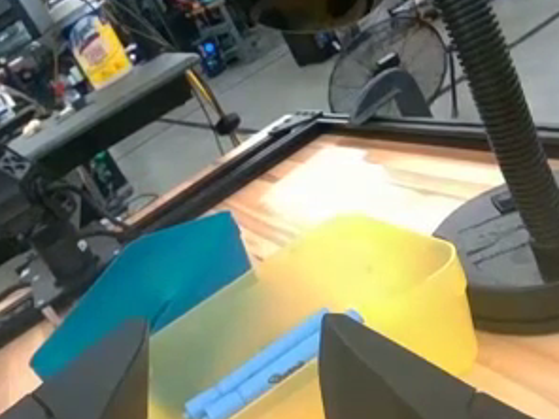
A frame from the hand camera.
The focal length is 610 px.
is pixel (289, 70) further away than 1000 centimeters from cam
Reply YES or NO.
NO.
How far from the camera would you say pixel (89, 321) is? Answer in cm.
About 50.9 centimeters from the camera.
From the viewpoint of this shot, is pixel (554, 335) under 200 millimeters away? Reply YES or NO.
NO.
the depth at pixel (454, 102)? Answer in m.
Roughly 3.084 meters from the viewpoint.
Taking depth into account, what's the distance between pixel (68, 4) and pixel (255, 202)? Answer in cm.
It's about 90.6 centimeters.
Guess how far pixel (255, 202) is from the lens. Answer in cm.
Looks like 71.9 centimeters.
